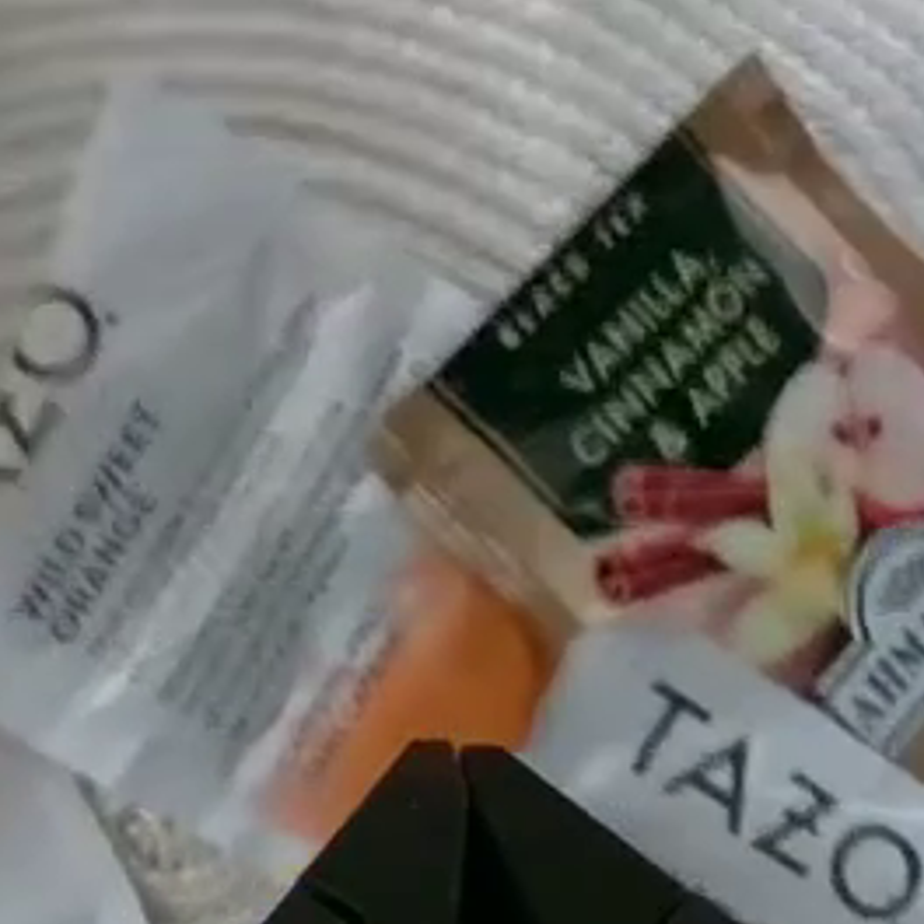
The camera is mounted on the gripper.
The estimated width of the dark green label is 41 millimeters.
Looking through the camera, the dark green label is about 125 millimeters away.
